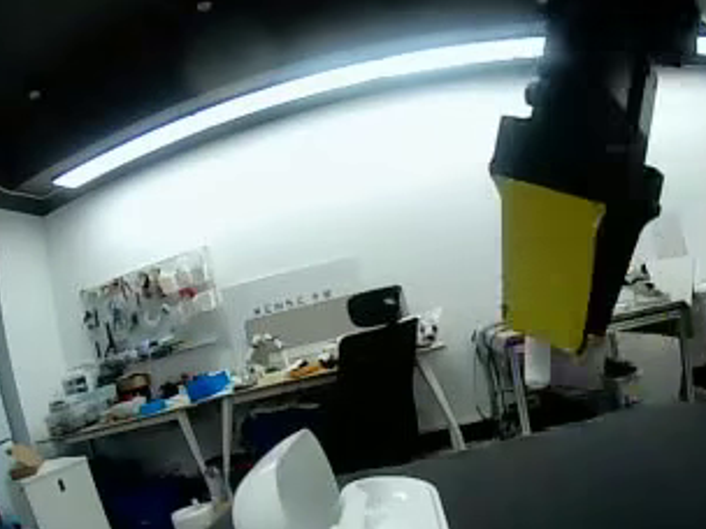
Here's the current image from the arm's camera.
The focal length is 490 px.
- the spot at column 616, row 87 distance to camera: 7.8 cm.
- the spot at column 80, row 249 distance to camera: 355.1 cm.
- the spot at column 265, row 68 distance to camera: 297.0 cm.
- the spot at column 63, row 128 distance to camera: 311.3 cm.
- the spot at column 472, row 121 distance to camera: 322.1 cm.
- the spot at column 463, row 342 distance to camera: 301.1 cm.
